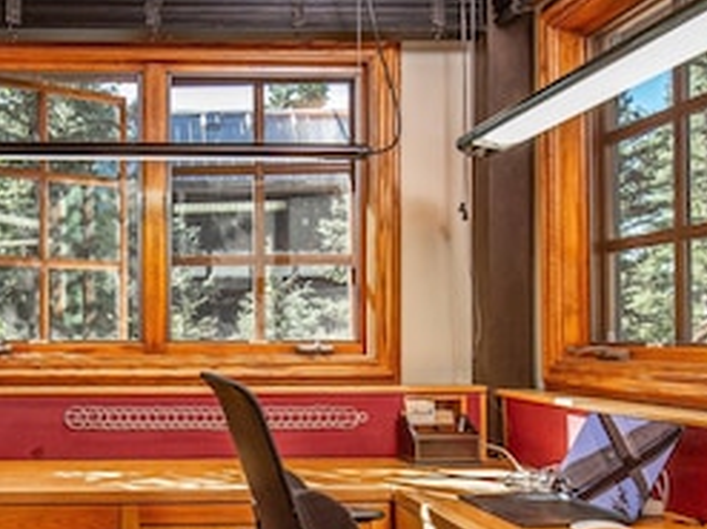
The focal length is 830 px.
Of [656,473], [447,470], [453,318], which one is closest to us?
[656,473]

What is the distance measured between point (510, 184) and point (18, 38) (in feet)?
6.13

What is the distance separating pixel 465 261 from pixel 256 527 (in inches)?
59.2

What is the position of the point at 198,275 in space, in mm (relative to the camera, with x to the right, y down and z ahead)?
(-607, 46, 3153)

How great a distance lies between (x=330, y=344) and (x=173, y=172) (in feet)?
2.94

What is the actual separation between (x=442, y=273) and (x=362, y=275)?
304mm

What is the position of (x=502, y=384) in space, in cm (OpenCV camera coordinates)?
(51, 44, 311)

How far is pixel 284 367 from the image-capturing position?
310cm

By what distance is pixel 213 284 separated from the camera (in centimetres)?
316

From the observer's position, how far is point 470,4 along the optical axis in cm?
320

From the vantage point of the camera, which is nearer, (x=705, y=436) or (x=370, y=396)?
(x=705, y=436)

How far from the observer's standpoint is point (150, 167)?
3.08 meters

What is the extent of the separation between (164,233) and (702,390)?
1832mm

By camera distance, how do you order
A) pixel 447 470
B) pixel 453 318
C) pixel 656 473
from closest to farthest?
pixel 656 473 < pixel 447 470 < pixel 453 318

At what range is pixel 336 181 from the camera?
330 centimetres

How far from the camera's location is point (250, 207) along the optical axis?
322 cm

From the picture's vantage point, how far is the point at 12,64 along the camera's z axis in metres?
3.02

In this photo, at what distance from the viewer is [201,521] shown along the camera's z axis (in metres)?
2.30

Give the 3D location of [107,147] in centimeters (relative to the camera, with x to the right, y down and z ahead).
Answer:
(-78, -37, 255)

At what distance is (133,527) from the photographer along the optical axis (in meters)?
2.25

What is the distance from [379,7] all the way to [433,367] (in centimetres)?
135

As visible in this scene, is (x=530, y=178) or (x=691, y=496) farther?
(x=530, y=178)

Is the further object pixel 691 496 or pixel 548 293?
pixel 548 293
